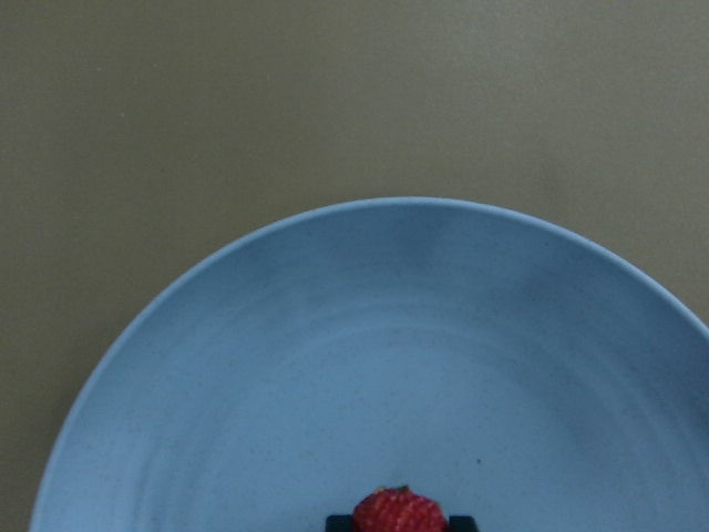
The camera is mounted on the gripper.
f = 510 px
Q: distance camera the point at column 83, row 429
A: I'd say 6.4 inches.
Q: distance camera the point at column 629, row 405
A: I'd say 6.8 inches.
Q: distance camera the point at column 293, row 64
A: I'd say 8.3 inches.
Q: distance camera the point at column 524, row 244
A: I'd say 6.8 inches.
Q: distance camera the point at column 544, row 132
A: I'd say 7.8 inches.
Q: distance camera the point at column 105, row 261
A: I'd say 8.0 inches.
